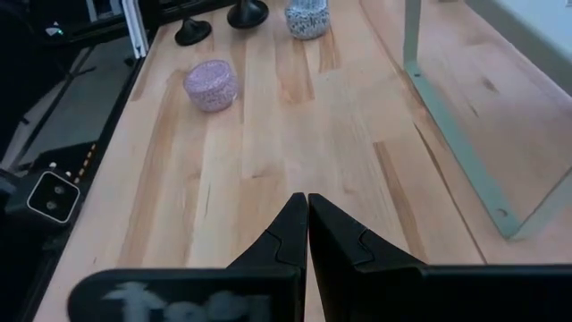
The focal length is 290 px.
1. Could you tell me whether the lavender holder at (211,85) would fit into a gap 2 centimeters wide?
no
2. What depth would a depth sensor at the camera report for the lavender holder at (211,85) (cm)? Digits only.
33.7
